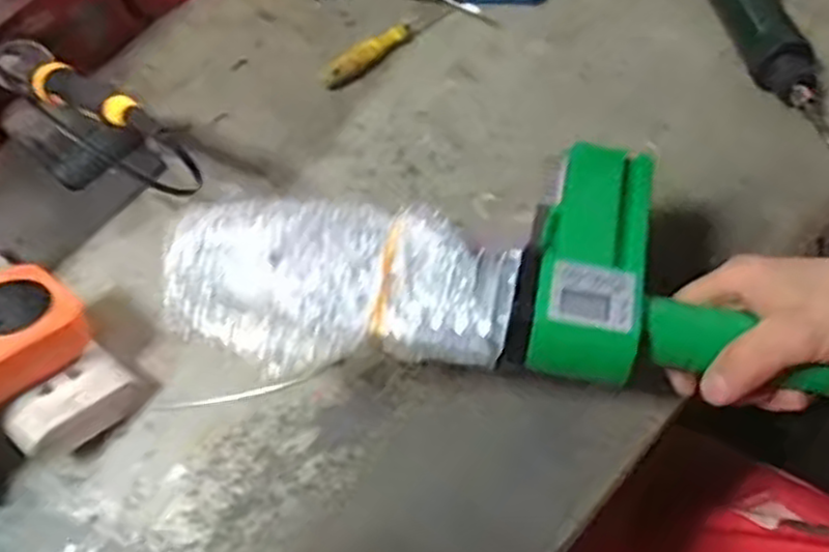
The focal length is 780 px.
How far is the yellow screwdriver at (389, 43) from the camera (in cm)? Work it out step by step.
Edges: (330, 89), (444, 10)
Real size across the line of sight: about 10.6 cm
Size in pixels = sqrt((444 - 330)^2 + (89 - 10)^2) = 139 px
Distance from the camera = focal length * real size / size in pixels = 780 * 10.6 / 139 = 59.5 cm
